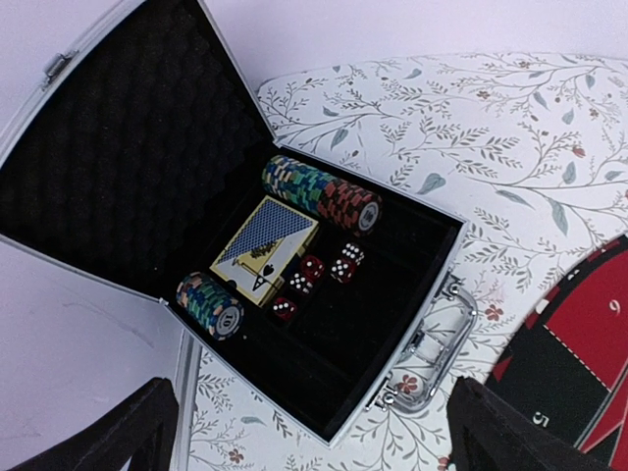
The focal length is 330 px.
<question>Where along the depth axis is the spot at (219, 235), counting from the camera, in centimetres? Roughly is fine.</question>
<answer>31 cm.</answer>
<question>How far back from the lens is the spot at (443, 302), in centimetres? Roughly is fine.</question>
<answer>26 cm.</answer>
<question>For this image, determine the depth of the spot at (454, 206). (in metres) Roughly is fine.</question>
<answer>0.29 m.</answer>
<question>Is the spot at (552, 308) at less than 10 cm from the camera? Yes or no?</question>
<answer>No.</answer>
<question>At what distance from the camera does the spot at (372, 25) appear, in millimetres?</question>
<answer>359 mm.</answer>
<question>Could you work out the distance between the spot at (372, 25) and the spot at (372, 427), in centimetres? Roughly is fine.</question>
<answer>43 cm.</answer>
